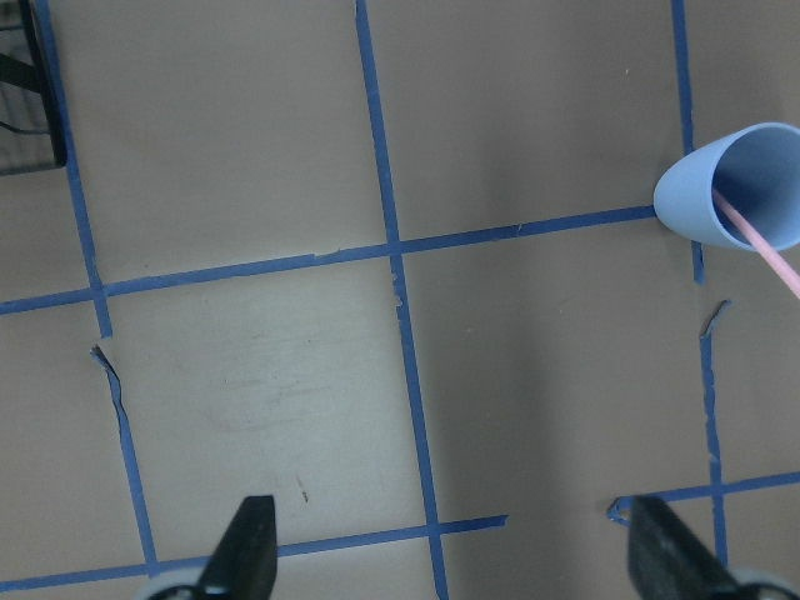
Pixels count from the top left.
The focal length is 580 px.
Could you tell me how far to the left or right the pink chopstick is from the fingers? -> 21.5 centimetres to the right.
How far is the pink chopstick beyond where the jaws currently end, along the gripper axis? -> 19.3 centimetres.
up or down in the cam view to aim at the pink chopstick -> Up.
